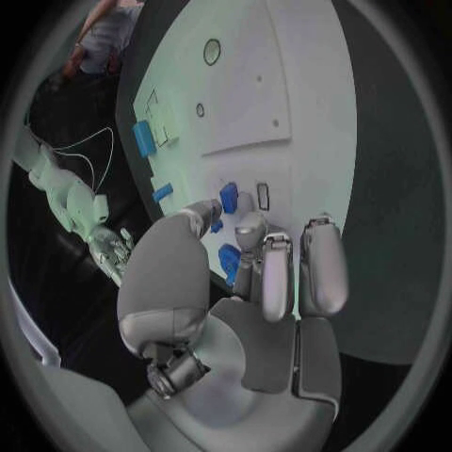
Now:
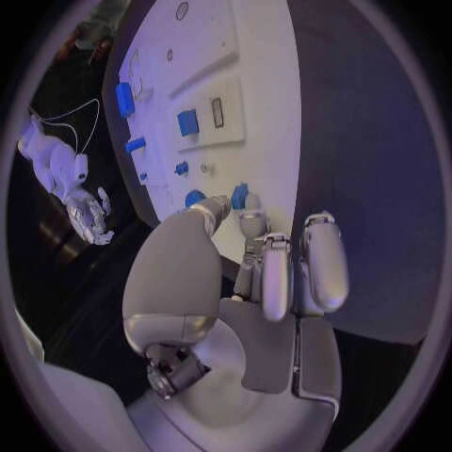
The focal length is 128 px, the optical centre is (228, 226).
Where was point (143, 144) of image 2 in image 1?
[171, 191]
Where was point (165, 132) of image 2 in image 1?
[197, 189]
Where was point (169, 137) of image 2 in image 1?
[202, 195]
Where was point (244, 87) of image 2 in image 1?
[293, 176]
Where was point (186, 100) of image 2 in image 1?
[225, 169]
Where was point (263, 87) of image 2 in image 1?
[313, 181]
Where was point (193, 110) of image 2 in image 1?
[234, 184]
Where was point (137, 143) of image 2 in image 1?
[164, 191]
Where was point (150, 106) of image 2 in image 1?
[176, 157]
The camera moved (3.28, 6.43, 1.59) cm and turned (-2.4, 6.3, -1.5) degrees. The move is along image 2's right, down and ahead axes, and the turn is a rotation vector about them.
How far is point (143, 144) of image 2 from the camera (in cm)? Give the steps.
Match in image 1: (171, 191)
Lens distortion: too large to triangulate
Estimated depth ≈ 19.8 cm
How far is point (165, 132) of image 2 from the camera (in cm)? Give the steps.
Match in image 1: (197, 189)
Lens distortion: too large to triangulate
Estimated depth ≈ 16.8 cm
